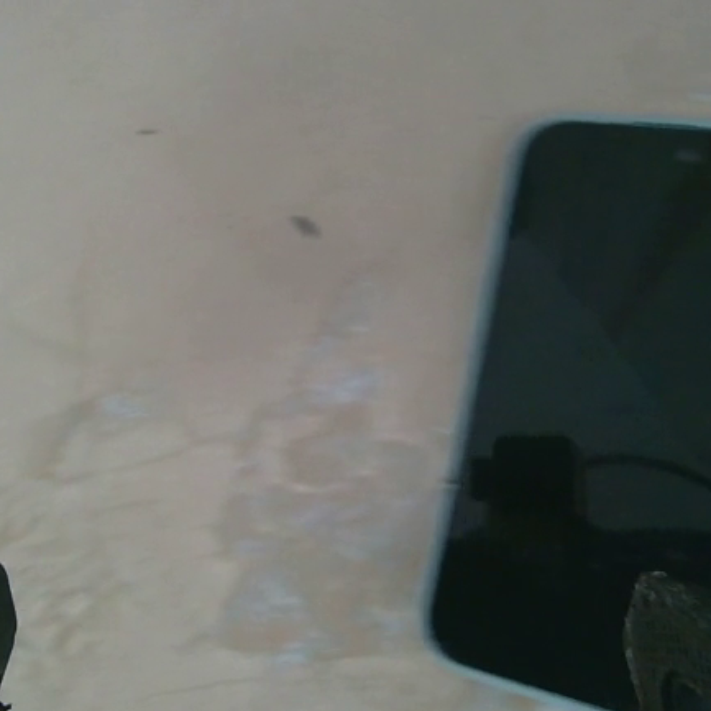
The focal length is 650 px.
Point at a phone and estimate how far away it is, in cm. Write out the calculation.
Position in the image: (605, 468)
Edges: (564, 699), (672, 126)
Size in the image = √((672 - 564)² + (699 - 126)²) = 583 px
Real size ≈ 14.7 cm
Distance from the camera = focal length · real size / size in the image = 650 · 14.7 / 583 = 16.4 cm
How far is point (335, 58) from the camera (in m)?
0.210
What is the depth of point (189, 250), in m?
0.214
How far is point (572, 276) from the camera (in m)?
0.168
